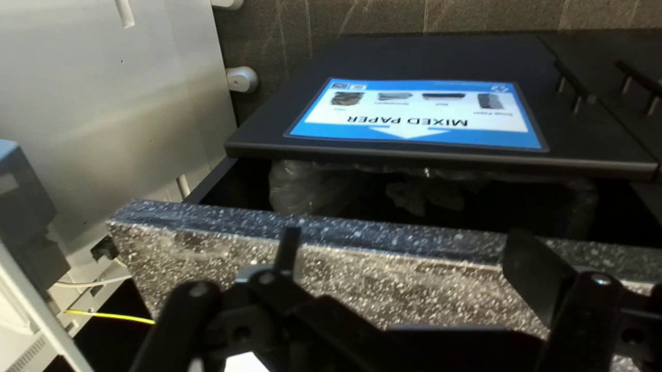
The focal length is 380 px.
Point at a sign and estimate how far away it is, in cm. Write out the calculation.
Pixel: (431, 111)
Opposite edges: (310, 105), (532, 116)
Apparent size = √((532 − 310)² + (116 − 105)²) = 222 px
Real size ≈ 29.0 cm
Distance = focal length × real size / apparent size = 380 × 29.0 / 222 = 49.6 cm
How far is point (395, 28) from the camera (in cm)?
95.9
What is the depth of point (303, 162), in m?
0.478
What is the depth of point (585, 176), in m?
0.383
